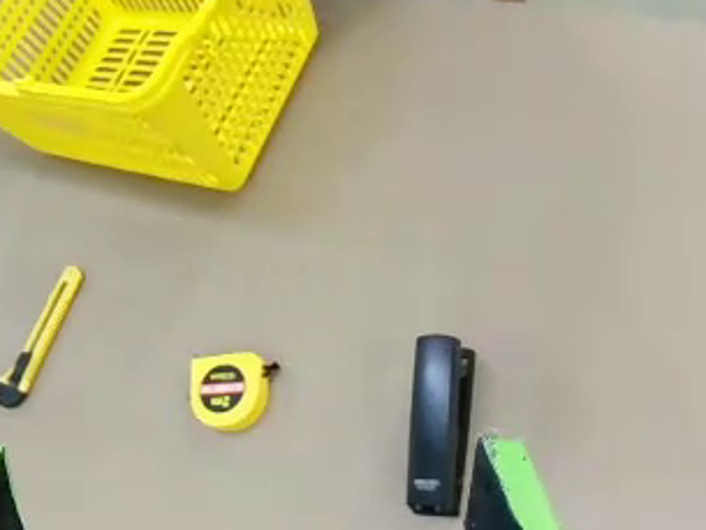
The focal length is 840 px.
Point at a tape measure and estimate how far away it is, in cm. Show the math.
Pixel: (230, 389)
Opposite edges: (190, 392), (269, 392)
Size in the image = 269 - 190 = 79 px
Real size: about 6.1 cm
Distance = focal length * real size / size in the image = 840 * 6.1 / 79 = 64.9 cm
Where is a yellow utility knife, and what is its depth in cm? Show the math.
Pixel: (38, 332)
Opposite edges: (1, 406), (82, 274)
Size in the image = sqrt((82 - 1)^2 + (406 - 274)^2) = 155 px
Real size: about 14.3 cm
Distance = focal length * real size / size in the image = 840 * 14.3 / 155 = 77.5 cm
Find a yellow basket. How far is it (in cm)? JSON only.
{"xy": [119, 24], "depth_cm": 93.4}
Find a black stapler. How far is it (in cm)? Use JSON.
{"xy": [438, 422], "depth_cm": 51.3}
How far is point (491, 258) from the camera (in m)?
0.606
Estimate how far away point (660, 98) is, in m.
0.604
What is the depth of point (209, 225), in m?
0.742
